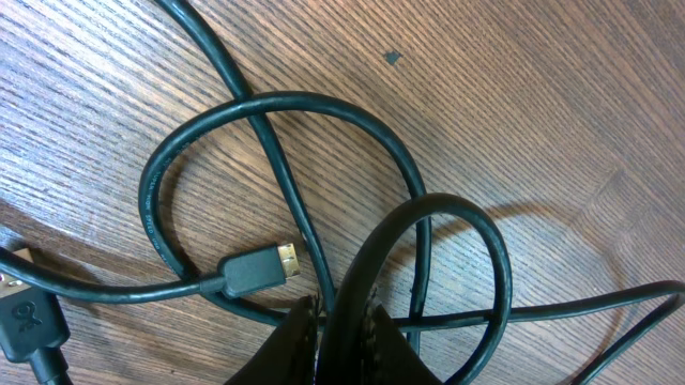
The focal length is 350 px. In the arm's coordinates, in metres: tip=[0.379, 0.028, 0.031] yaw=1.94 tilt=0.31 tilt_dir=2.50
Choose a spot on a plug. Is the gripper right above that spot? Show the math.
Plug: at (255, 271)
Spot straight below the gripper: (340, 316)
Gap right in the picture: about -0.022 m
Gap up in the picture: about -0.002 m
Picture right, in the arm's axes = (cos(yaw), sin(yaw)) = (cos(1.94), sin(1.94)) = (-0.361, 0.933)
Picture up, in the arm's axes = (-sin(yaw), cos(yaw)) = (-0.933, -0.361)
Move = gap right * picture right + gap up * picture up = -0.022 * (-0.361, 0.933) + (-0.002) * (-0.933, -0.361) = (0.010, -0.020) m
Target = tip + move = (0.379, 0.028) + (0.010, -0.020) = (0.389, 0.008) m
Distance to move = sqrt(0.010^2 + (-0.020)^2) = 0.022 m
Lined up (within 0.02 m)? 0.022 >= 0.02, so no
